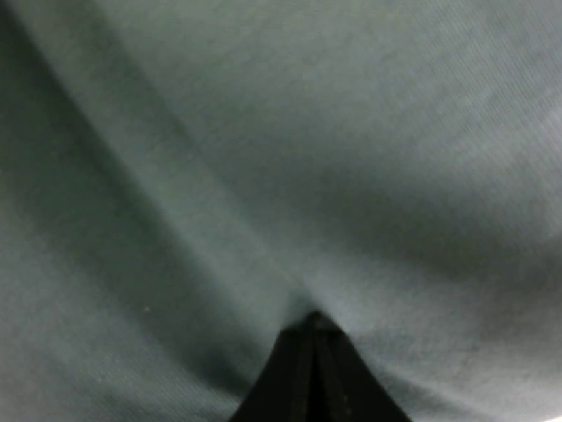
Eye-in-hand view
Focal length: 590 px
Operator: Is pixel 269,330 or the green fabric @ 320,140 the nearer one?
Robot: The green fabric @ 320,140
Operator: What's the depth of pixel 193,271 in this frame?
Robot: 12.2 cm
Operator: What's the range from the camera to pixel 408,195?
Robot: 10.8 cm
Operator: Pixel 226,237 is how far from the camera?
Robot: 11.9 cm
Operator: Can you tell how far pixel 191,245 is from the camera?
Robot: 12.0 cm
